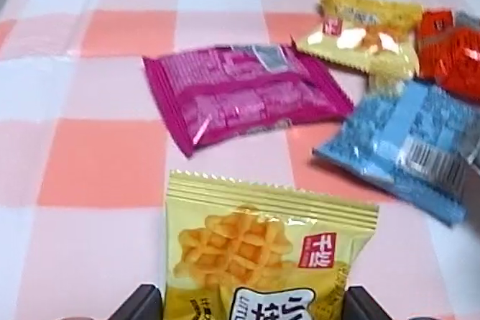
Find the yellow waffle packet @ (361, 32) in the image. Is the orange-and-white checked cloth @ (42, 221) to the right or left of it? left
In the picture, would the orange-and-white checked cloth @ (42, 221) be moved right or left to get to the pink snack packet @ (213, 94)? right
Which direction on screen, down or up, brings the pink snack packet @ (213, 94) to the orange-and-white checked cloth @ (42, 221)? down
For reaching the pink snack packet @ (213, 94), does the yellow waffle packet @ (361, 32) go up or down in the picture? down
